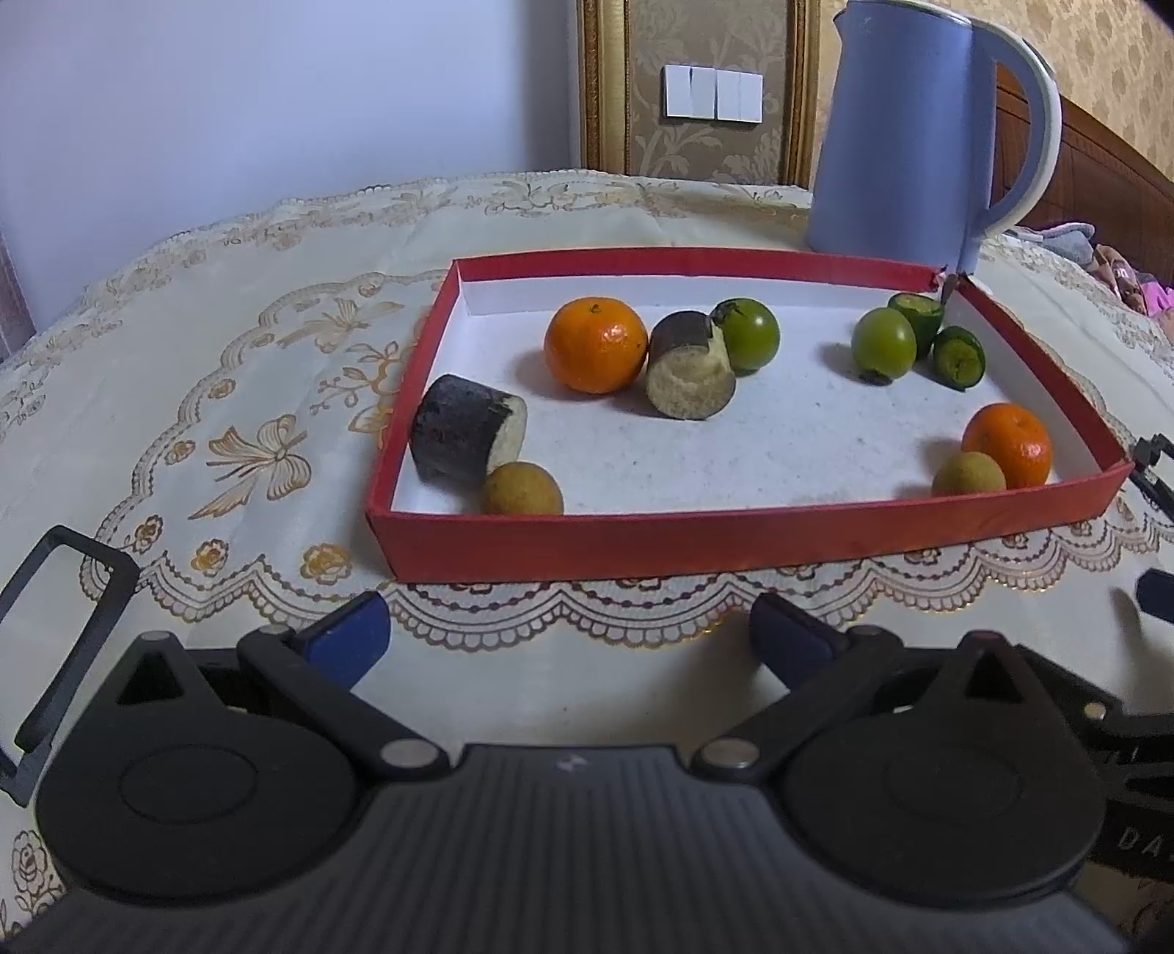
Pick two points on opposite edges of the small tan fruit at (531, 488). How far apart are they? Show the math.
Physical size: about 2.3 cm
Edge pixels: (482, 488), (559, 488)
Apparent size = 559 - 482 = 77 px
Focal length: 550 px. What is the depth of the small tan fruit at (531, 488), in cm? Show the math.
Depth = focal length * physical size / apparent size = 550 * 2.3 / 77 = 16.4 cm
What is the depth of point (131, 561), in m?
0.162
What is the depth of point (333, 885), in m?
0.037
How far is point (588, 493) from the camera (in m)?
0.193
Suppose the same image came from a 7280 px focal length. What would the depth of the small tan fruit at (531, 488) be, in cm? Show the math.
Depth = focal length * physical size / apparent size = 7280 * 2.3 / 77 = 217.5 cm
